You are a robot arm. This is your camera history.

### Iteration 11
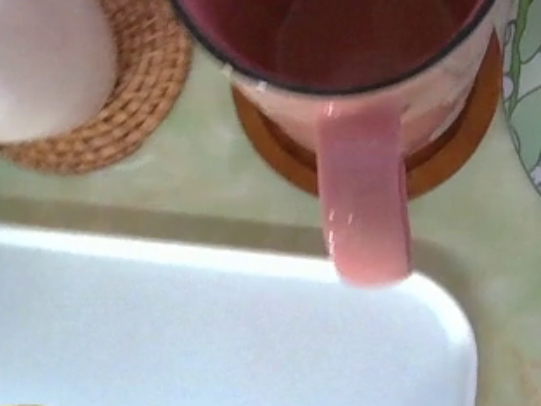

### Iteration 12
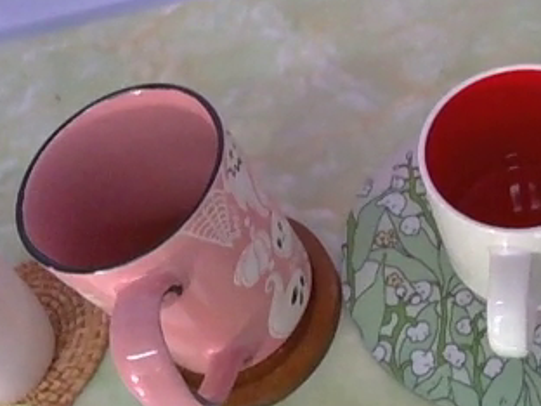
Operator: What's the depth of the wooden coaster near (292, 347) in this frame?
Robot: 13 inches
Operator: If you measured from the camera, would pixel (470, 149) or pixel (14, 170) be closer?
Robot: pixel (470, 149)
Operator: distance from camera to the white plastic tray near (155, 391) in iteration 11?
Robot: 11 inches
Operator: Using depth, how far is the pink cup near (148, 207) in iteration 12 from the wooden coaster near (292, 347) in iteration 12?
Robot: 4 inches
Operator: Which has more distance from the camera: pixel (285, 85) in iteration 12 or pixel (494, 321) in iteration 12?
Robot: pixel (285, 85) in iteration 12
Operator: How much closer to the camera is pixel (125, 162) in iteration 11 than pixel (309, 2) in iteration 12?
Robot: 7 inches
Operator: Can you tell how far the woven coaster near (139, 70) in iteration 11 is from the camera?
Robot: 12 inches
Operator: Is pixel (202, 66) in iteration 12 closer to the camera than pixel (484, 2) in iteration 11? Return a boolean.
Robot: false
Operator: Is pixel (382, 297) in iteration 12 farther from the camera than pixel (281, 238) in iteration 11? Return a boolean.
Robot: true
